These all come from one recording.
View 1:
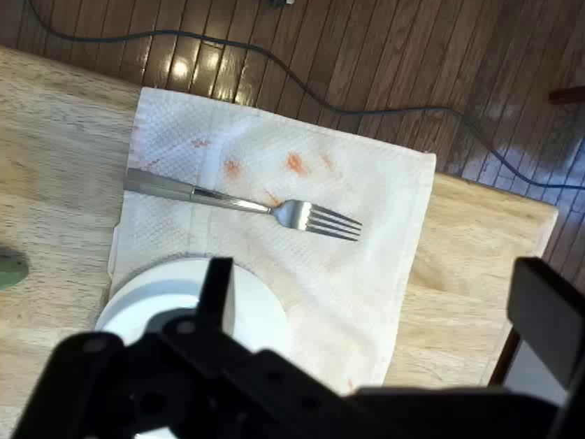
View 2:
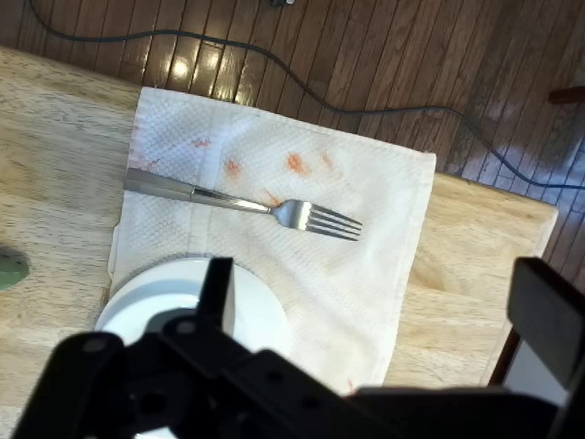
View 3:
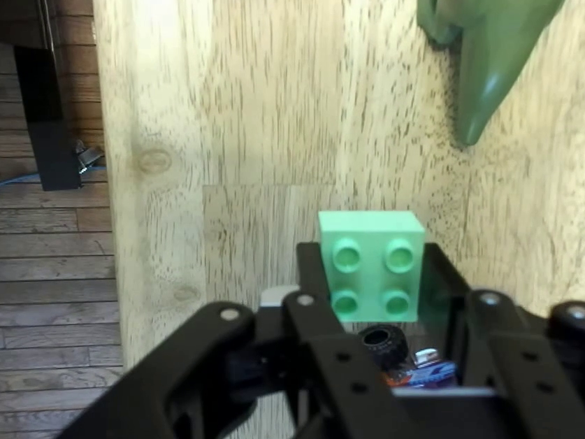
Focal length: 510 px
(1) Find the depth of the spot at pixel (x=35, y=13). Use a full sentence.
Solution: From the viewpoint of this photo, the spot at pixel (x=35, y=13) is 87.7 centimetres away.
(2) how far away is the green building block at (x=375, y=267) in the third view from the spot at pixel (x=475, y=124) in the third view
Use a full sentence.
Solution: The estimated distance from the green building block at (x=375, y=267) in the third view to the spot at pixel (x=475, y=124) in the third view is 10.6 centimetres.
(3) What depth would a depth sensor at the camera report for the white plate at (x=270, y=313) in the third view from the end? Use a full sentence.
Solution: The camera is separated from the white plate at (x=270, y=313) in the third view from the end by 45.5 centimetres.
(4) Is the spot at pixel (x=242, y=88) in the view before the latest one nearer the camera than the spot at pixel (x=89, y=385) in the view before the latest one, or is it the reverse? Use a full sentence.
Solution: For the spot at pixel (x=242, y=88) in the view before the latest one versus the spot at pixel (x=89, y=385) in the view before the latest one, closer to the camera is the spot at pixel (x=89, y=385) in the view before the latest one.
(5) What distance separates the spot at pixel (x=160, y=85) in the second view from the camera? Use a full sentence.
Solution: The spot at pixel (x=160, y=85) in the second view is at a depth of 128.8 centimetres.
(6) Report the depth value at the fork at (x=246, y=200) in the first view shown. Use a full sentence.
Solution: Measured from the camera, the fork at (x=246, y=200) in the first view shown is 44.3 centimetres away.
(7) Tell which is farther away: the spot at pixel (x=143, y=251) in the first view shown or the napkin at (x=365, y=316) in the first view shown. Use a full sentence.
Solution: Of the spot at pixel (x=143, y=251) in the first view shown and the napkin at (x=365, y=316) in the first view shown, the one with the larger depth is the napkin at (x=365, y=316) in the first view shown.
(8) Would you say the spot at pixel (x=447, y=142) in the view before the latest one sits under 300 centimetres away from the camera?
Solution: yes
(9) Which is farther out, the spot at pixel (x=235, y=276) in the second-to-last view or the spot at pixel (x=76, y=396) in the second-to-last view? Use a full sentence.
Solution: Comparing the spot at pixel (x=235, y=276) in the second-to-last view with the spot at pixel (x=76, y=396) in the second-to-last view, the object at greater depth is the spot at pixel (x=235, y=276) in the second-to-last view.
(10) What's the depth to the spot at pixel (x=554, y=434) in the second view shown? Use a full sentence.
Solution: The z-distance from the camera to the spot at pixel (x=554, y=434) in the second view shown is 7.7 centimetres.
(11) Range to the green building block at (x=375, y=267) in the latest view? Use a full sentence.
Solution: The range from the camera to the green building block at (x=375, y=267) in the latest view is 16.0 centimetres.
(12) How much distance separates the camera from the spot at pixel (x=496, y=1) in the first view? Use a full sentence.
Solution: In camera coordinates, the spot at pixel (x=496, y=1) in the first view has a depth of 144.0 centimetres.
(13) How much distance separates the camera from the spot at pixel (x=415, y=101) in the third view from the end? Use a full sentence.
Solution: The spot at pixel (x=415, y=101) in the third view from the end has a depth from the camera of 146.6 centimetres.
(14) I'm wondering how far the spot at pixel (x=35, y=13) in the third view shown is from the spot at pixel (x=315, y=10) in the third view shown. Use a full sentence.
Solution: The direct distance between the spot at pixel (x=315, y=10) in the third view shown and the spot at pixel (x=35, y=13) in the third view shown works out to 83.7 centimetres.
